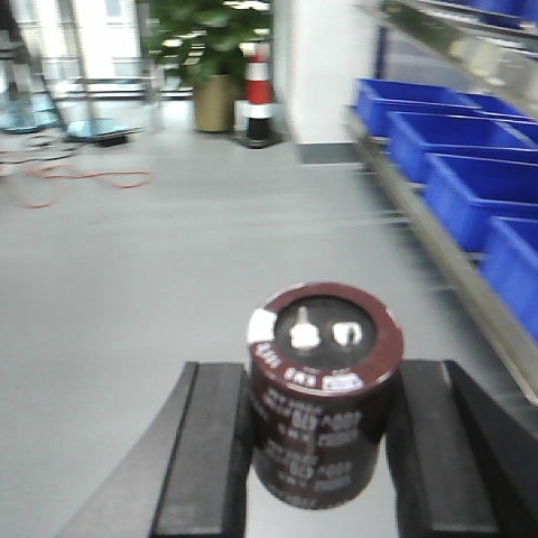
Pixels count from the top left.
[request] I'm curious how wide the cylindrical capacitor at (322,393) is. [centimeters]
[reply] I'd put it at 3 cm.
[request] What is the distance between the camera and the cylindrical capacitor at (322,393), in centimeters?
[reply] 11 cm.
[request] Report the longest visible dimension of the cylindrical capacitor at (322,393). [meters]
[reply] Approximately 0.06 m.
